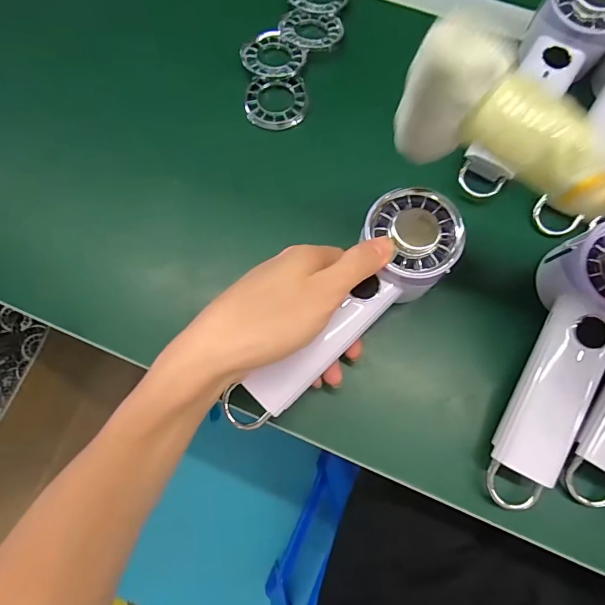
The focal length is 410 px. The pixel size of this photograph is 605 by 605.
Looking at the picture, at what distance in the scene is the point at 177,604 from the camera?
92.5 cm

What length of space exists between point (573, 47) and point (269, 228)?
618 mm

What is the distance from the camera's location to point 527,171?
7.47 inches

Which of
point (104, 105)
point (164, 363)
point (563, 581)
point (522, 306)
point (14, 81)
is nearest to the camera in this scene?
point (164, 363)

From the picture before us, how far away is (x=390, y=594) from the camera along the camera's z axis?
1.167ft

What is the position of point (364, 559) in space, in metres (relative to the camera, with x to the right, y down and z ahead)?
(0.056, 0.232, 0.368)

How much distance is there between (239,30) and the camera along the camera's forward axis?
2.528 ft

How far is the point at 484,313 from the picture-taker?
0.998 ft

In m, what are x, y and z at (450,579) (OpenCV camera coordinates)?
(0.127, 0.239, 0.352)

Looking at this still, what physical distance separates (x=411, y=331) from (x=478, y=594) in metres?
0.236

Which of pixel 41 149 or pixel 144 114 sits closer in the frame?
pixel 41 149

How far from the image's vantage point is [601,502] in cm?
25.8

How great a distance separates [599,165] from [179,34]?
2.394 ft

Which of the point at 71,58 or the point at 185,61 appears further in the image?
the point at 185,61

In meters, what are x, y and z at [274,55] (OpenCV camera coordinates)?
(-0.026, -0.227, 0.376)

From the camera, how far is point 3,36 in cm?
60.3

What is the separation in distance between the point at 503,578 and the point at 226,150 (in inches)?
30.74

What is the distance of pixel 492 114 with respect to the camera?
18.4cm

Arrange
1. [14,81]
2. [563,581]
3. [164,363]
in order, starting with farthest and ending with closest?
1. [14,81]
2. [563,581]
3. [164,363]

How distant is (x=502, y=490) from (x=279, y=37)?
404 millimetres

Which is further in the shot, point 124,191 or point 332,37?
point 124,191

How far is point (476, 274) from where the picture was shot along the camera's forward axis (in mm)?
316

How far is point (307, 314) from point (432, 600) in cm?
30.1
